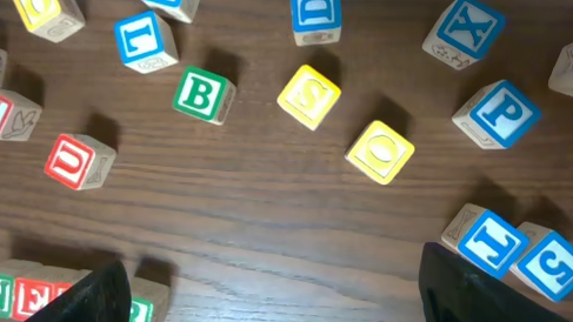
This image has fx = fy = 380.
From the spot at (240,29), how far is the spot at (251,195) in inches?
4.7 inches
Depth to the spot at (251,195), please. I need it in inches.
10.7 inches
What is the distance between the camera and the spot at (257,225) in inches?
10.7 inches
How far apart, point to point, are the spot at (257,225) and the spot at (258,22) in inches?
5.7 inches
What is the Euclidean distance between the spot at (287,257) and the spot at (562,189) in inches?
7.2 inches
